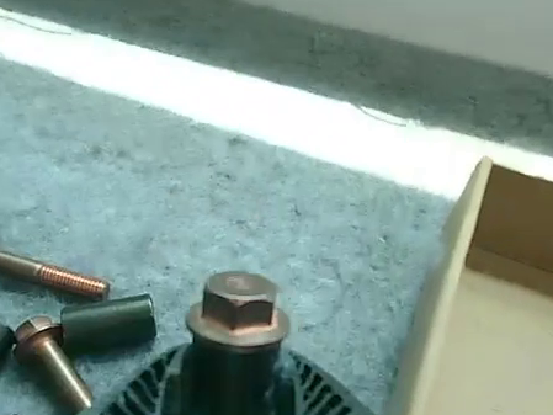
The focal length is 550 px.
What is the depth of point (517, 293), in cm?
25.8
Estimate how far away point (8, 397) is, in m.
0.203
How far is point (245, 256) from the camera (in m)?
0.258
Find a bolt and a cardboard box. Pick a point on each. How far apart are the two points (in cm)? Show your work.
Bolt: pixel (40, 336), depth ≈ 20.4 cm
Cardboard box: pixel (515, 404), depth ≈ 21.9 cm
Difference across the image ≈ 18.3 cm
Depth difference = 21.9 - 20.4 = 1.5 cm
Distance = √(difference across the image² + depth difference²) = √(18.3² + 1.5²) = 18.4 cm
